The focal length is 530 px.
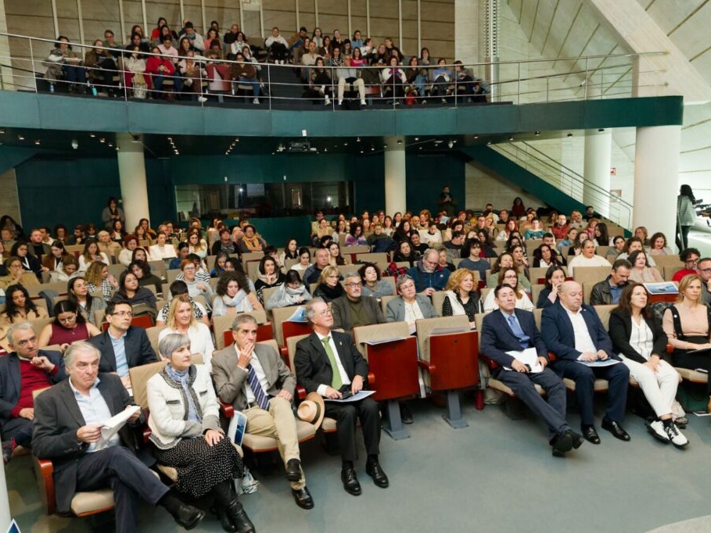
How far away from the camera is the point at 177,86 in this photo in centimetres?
1069

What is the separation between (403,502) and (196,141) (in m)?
10.0

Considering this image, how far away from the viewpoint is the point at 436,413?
469 cm

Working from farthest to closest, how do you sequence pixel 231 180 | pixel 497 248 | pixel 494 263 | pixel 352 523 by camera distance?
1. pixel 231 180
2. pixel 497 248
3. pixel 494 263
4. pixel 352 523

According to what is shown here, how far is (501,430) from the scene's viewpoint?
14.2 ft

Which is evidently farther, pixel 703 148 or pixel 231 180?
pixel 231 180

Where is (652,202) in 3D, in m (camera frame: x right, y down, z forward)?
(6.18, -1.34, 10.92)

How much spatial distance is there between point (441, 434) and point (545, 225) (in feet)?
32.6

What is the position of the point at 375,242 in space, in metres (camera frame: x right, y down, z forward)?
(0.37, -0.45, 10.03)

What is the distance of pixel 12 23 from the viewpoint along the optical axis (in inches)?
576

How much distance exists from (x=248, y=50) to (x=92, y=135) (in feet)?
13.2

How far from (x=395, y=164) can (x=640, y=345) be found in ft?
35.7

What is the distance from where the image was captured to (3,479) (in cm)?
232

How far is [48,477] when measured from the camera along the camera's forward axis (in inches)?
112

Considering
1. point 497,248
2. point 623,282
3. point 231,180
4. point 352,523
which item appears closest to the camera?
point 352,523

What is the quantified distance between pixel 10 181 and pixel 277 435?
14961mm

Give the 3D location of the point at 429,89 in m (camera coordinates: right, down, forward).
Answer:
(1.78, -4.23, 12.66)

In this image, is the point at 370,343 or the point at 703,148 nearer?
the point at 370,343

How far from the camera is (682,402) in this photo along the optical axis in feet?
14.7

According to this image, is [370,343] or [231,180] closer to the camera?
[370,343]

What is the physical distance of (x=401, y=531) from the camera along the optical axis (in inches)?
121

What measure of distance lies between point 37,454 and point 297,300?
126 inches

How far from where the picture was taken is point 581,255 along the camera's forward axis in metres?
7.22
